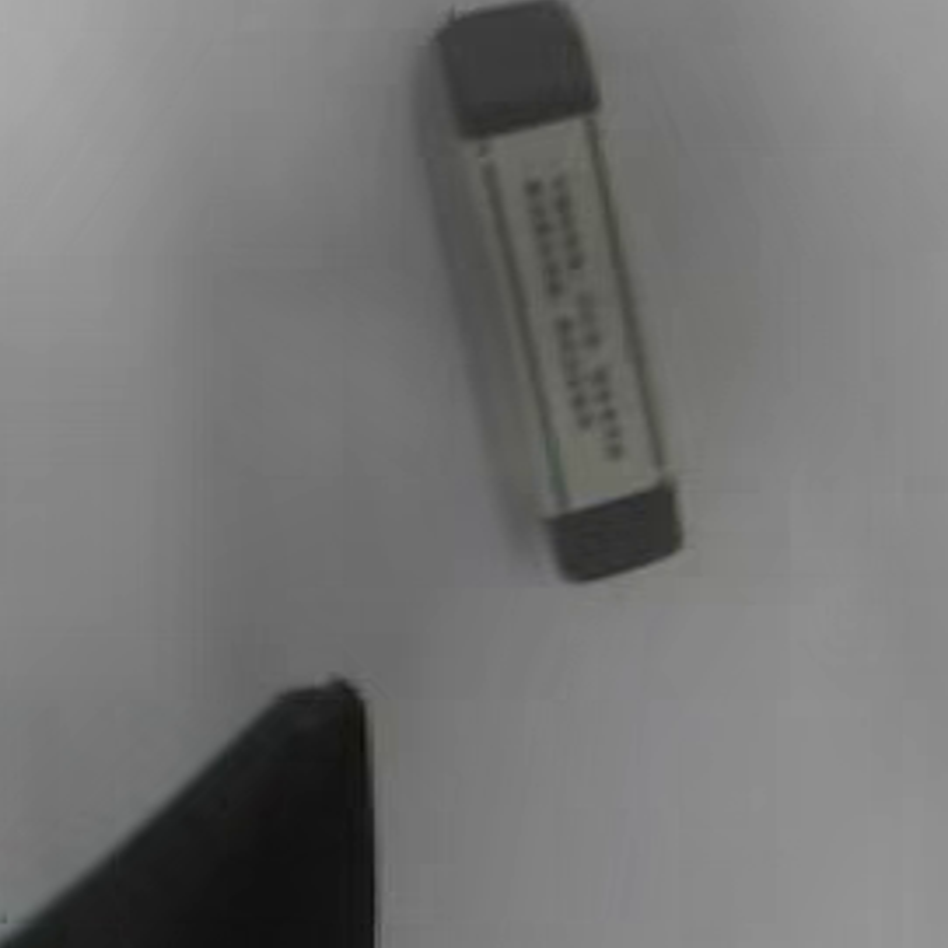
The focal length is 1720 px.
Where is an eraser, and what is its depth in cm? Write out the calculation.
Pixel: (543, 264)
Opposite edges: (494, 8), (604, 574)
Size in the image = sqrt((604 - 494)^2 + (574 - 8)^2) = 577 px
True size: about 6.6 cm
Distance = focal length * true size / size in the image = 1720 * 6.6 / 577 = 19.7 cm
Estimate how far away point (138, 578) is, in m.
0.198
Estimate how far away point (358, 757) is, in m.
0.114
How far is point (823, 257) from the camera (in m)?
0.206
